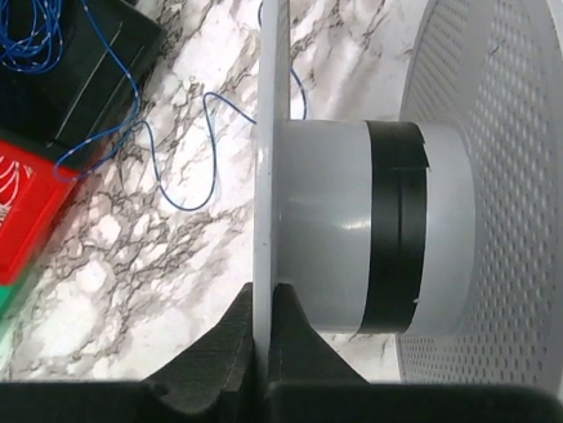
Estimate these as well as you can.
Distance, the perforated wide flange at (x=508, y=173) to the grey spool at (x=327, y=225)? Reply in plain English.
Close to 2.2 inches.
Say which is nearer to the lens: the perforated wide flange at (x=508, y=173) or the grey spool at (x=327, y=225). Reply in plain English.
The perforated wide flange.
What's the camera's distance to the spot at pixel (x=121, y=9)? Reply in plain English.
12.4 inches or so.
